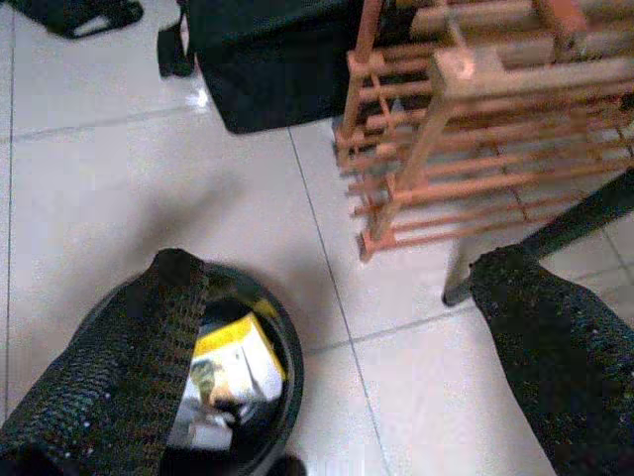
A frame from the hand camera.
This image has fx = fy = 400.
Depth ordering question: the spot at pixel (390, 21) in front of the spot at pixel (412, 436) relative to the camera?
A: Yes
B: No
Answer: A
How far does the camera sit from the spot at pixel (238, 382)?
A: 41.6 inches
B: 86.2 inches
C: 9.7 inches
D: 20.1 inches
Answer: D
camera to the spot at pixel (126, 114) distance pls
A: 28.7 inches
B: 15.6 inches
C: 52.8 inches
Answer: A
